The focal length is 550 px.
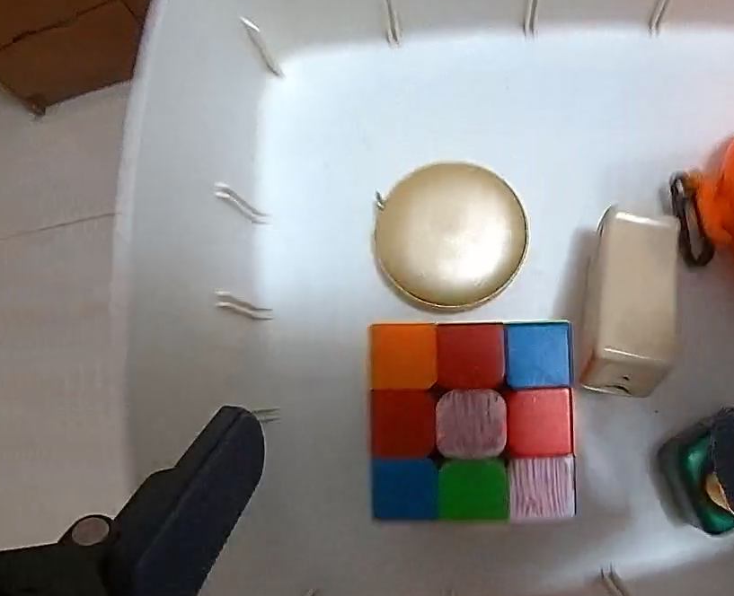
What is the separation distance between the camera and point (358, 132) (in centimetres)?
21.4

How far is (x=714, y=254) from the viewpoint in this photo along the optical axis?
0.180 metres

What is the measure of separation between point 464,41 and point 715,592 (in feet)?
0.754

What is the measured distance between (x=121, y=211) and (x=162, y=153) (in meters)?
0.024

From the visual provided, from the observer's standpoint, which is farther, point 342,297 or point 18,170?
point 18,170

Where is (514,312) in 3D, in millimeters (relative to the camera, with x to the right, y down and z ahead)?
(52, 6, 192)

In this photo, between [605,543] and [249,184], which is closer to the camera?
[605,543]

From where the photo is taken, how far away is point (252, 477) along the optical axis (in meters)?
0.107

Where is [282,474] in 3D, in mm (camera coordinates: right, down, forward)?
(-33, 64, 196)

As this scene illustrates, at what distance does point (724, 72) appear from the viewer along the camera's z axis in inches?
7.53

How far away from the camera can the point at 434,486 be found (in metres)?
0.137

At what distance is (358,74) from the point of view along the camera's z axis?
0.218 meters

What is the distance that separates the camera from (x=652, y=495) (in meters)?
0.171

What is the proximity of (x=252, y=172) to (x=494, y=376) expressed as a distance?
0.125 metres

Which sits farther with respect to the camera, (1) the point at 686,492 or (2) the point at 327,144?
(2) the point at 327,144

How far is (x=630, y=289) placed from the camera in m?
0.149

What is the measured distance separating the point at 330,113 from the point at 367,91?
18 mm

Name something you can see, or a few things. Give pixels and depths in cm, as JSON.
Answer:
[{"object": "multicoloured plastic puzzle cube", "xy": [472, 422], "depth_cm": 13.8}, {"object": "gold round disc", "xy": [452, 234], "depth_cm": 18.4}]
